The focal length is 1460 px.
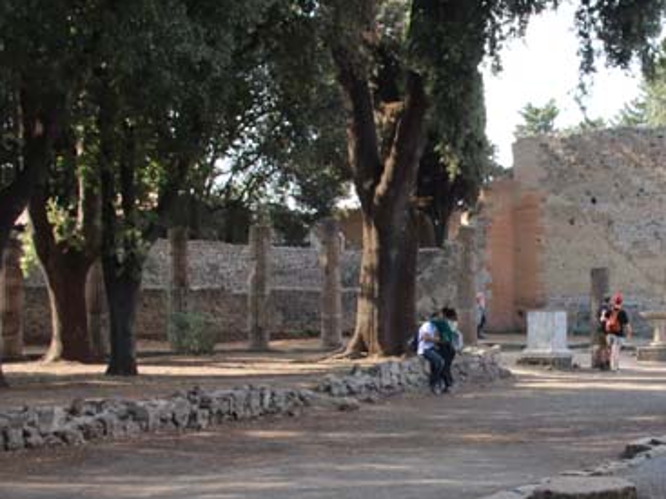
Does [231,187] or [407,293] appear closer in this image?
[407,293]

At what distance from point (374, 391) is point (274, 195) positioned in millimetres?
19855

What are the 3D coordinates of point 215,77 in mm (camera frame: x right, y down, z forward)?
(-1396, -2083, 18421)

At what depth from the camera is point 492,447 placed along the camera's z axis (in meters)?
14.6

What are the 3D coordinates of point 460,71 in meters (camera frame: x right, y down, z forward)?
(1.92, -2.67, 22.20)

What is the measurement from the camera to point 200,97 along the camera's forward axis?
63.6 ft

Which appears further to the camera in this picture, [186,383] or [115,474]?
[186,383]

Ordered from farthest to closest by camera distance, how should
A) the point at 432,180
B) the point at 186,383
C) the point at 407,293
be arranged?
the point at 432,180, the point at 407,293, the point at 186,383

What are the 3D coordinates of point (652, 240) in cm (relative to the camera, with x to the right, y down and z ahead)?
(887, -29, 4019)

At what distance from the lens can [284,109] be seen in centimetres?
2613

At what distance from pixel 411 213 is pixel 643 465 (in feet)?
49.7

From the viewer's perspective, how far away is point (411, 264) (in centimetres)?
2647

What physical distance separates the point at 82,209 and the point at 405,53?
5.82 m

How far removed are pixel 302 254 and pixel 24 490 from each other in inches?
1247

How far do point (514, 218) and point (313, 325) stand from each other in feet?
22.8

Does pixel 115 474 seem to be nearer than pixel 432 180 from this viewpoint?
Yes

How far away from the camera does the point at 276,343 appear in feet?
120

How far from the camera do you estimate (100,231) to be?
2352cm

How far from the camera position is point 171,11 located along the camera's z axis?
14903mm

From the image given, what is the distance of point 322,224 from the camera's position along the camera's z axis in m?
34.3

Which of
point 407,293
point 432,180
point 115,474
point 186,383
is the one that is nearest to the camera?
point 115,474

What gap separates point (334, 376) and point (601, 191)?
21.8 m

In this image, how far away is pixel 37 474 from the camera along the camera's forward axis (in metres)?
12.9
